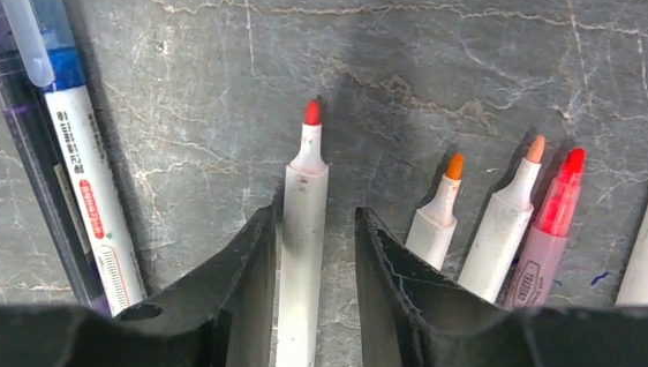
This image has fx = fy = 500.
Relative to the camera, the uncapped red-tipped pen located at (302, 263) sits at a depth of 15.1 centimetres.
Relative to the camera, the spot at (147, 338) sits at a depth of 4.3 centimetres.
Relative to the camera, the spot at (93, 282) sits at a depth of 16.2 centimetres.
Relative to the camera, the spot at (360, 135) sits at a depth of 14.7 centimetres.
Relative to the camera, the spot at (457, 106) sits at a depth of 14.4 centimetres.
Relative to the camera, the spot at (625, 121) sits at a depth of 14.4 centimetres.
